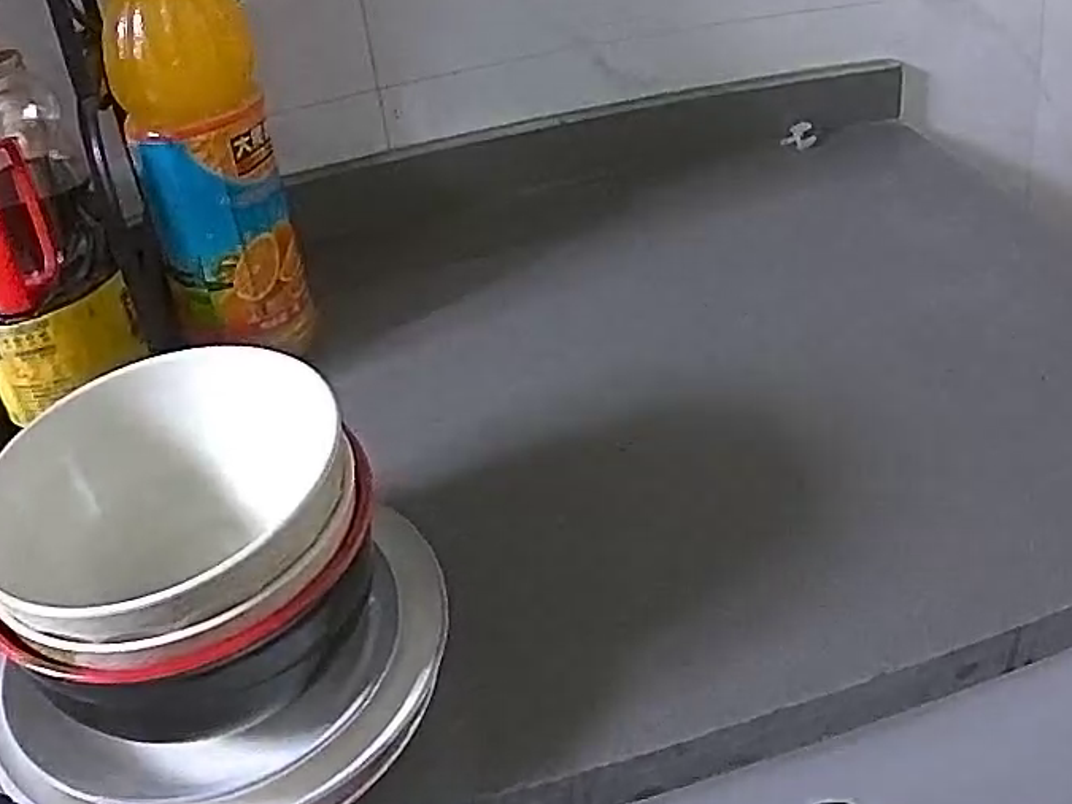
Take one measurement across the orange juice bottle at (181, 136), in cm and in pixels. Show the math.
True size ≈ 7.6 cm
Edge pixels: (132, 148), (264, 118)
Size in the image = √((264 − 132)² + (148 − 118)²) = 135 px
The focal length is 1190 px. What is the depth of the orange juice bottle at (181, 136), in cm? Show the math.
Depth = focal length × true size / size in the image = 1190 × 7.6 / 135 = 67.0 cm
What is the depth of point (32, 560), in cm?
48.1
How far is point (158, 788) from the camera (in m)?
0.454
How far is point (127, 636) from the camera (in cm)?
41.4
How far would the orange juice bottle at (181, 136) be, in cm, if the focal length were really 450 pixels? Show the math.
Depth = focal length × true size / size in the image = 450 × 7.6 / 135 = 25.3 cm
